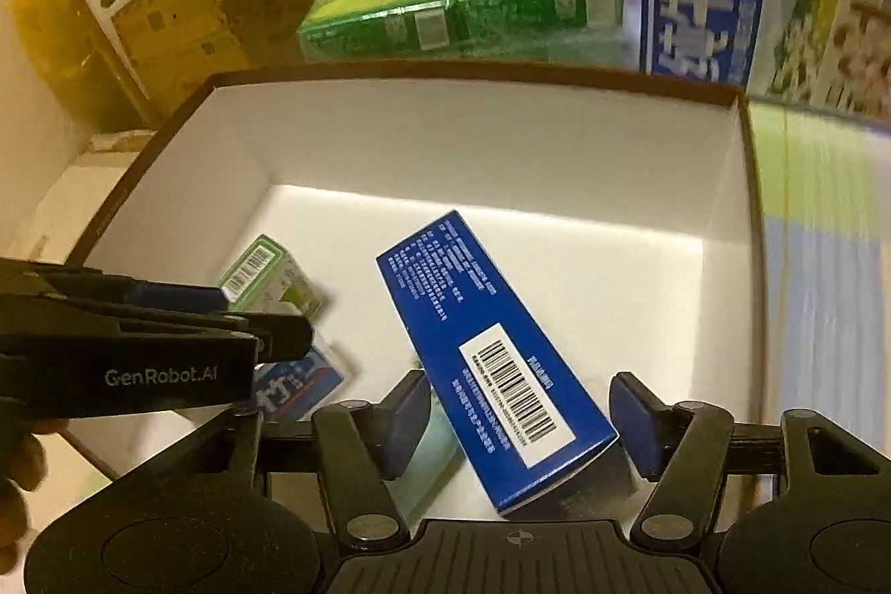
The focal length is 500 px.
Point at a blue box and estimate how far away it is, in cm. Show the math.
Position in the image: (499, 368)
Opposite edges: (445, 411), (553, 348)
Apparent span = √((553 − 445)² + (411 − 348)²) = 125 px
Actual span ≈ 3.4 cm
Distance = focal length × actual span / apparent span = 500 × 3.4 / 125 = 13.6 cm
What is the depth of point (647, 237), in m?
0.316
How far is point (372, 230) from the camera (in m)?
0.344
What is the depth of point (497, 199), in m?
0.331
